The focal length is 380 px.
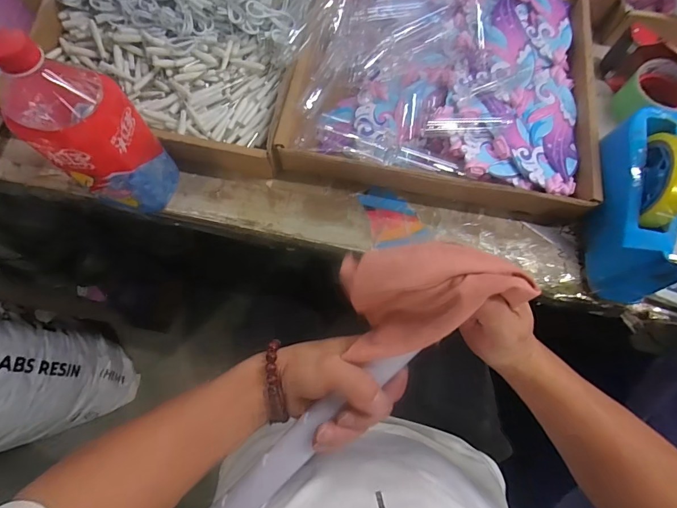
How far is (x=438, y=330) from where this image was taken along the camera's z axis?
0.262 metres

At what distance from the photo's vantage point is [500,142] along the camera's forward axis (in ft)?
1.434

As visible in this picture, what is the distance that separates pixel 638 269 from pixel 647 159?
124 millimetres

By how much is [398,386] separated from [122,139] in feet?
1.095

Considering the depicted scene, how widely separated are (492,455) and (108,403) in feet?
3.208

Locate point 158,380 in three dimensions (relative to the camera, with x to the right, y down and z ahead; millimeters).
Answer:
(-501, 352, 1114)

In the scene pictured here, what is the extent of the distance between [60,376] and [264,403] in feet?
2.536

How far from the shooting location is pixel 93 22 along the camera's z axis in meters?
0.510

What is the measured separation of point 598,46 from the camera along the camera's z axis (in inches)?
22.43

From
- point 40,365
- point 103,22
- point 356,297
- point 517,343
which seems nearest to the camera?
point 517,343

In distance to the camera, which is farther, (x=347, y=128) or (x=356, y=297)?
(x=347, y=128)

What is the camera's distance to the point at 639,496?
11.14 inches

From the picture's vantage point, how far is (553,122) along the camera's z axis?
1.543 ft

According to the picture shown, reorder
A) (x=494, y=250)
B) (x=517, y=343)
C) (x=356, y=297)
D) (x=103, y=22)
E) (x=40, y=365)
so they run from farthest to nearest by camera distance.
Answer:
(x=40, y=365)
(x=103, y=22)
(x=494, y=250)
(x=356, y=297)
(x=517, y=343)

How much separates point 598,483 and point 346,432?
20.3cm

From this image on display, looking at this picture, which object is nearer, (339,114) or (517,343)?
(517,343)

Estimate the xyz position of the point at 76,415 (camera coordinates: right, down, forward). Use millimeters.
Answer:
(-629, 387, 973)

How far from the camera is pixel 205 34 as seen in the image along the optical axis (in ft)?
1.662

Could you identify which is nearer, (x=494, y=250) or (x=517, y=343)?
(x=517, y=343)

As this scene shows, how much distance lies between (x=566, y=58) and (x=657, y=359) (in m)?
0.420

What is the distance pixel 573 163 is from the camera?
0.449m

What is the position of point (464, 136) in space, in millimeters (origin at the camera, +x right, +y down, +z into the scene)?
(150, -140, 443)

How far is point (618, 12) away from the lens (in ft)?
1.750
